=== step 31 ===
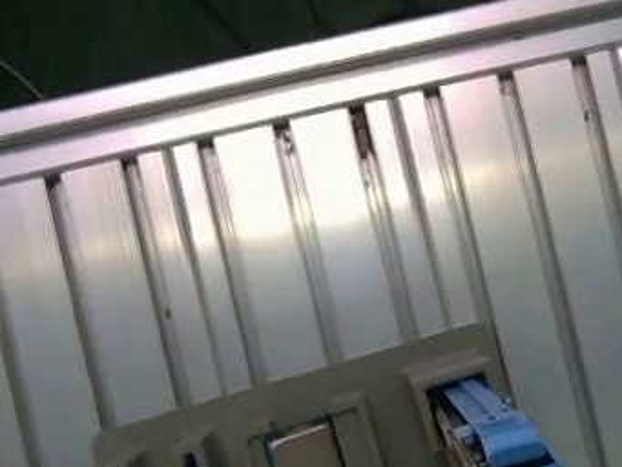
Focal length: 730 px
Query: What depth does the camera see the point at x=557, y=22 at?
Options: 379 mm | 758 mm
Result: 379 mm
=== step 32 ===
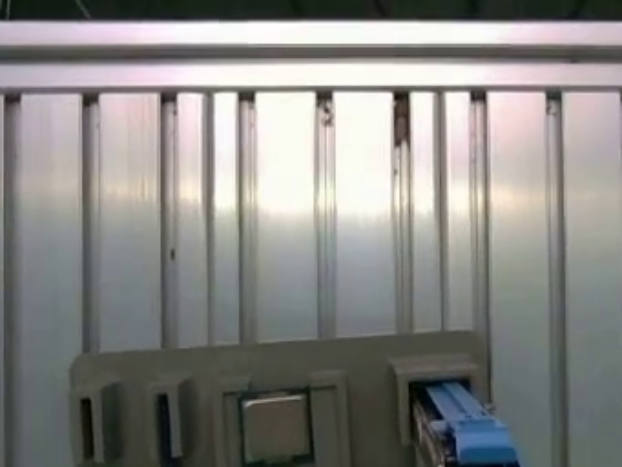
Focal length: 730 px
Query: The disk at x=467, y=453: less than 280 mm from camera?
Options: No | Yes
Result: Yes
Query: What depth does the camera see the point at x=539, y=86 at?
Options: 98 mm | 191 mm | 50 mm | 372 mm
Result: 372 mm
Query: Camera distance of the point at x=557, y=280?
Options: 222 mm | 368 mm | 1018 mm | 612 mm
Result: 368 mm
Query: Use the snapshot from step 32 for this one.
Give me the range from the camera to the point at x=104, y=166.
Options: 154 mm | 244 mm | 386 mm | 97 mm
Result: 386 mm
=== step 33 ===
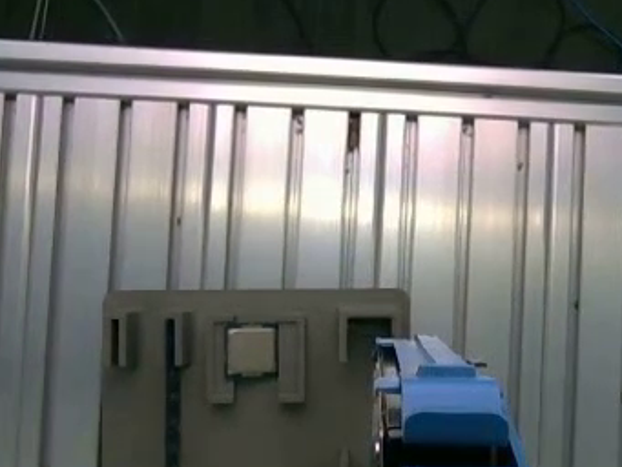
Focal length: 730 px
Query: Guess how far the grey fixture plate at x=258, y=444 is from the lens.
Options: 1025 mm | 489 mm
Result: 489 mm
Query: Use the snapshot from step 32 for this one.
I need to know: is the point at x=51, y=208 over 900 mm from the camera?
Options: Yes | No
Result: No
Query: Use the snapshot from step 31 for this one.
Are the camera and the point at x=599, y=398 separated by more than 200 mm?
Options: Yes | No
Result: Yes
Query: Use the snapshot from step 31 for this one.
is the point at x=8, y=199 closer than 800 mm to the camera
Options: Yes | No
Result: Yes
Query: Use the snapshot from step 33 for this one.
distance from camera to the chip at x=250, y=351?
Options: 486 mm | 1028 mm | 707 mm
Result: 486 mm
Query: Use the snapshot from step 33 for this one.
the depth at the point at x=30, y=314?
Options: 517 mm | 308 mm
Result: 517 mm
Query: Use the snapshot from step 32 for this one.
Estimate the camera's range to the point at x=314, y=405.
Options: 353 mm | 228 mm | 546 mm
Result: 353 mm
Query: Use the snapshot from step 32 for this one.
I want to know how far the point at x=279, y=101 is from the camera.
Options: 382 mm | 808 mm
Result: 382 mm
